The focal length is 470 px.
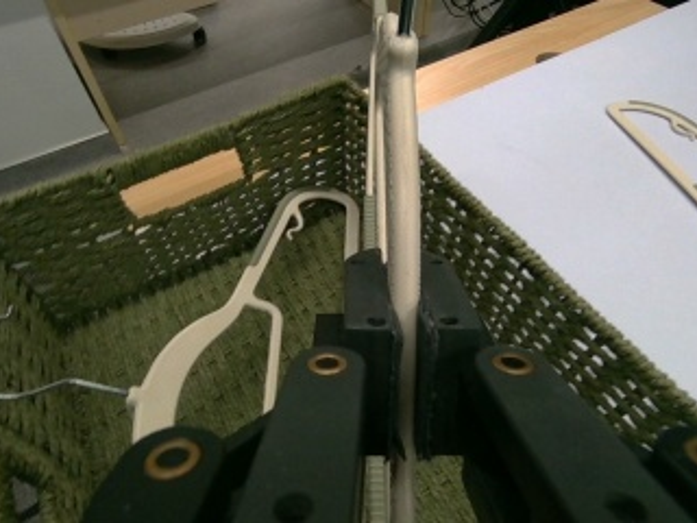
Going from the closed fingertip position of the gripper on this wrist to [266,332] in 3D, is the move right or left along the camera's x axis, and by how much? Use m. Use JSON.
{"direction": "left", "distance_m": 0.067}

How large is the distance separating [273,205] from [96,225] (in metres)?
0.130

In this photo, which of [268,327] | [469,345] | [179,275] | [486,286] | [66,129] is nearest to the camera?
[469,345]

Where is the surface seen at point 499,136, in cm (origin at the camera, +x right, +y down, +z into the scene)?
(15.3, -12.7, 47.7)

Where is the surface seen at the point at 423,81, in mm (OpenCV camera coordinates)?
(91, -217, 569)

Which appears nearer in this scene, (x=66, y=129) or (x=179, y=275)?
(x=179, y=275)

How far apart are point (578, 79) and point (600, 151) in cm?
12.8

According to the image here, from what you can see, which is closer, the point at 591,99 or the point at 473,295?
the point at 473,295

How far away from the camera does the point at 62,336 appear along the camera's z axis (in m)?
0.332

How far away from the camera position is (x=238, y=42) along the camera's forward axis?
1763mm

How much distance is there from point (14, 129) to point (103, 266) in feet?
3.866

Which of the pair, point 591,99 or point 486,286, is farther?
point 591,99

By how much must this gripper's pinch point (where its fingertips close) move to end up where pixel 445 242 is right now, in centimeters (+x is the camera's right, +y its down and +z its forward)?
(5.2, -1.8, 18.6)

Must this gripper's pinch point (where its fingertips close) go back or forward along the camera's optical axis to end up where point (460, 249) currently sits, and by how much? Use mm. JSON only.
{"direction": "forward", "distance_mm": 174}

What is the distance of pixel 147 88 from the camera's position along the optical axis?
5.188 ft

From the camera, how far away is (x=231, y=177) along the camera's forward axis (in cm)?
44.7

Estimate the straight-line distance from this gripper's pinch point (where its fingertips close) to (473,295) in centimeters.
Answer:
19.7

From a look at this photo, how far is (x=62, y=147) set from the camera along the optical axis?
1.313m

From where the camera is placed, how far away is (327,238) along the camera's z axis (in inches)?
15.26

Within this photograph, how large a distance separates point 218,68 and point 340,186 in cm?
147.0

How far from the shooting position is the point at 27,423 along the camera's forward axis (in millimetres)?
221

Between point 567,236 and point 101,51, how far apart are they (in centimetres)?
189.3

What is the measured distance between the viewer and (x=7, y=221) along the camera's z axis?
0.270 meters

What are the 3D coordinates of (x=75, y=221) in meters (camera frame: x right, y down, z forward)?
(-0.171, -0.025, 0.291)

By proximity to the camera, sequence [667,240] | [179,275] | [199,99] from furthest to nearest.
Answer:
[199,99] → [667,240] → [179,275]

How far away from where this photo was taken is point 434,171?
0.276m

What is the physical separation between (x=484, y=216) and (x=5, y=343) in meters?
0.257
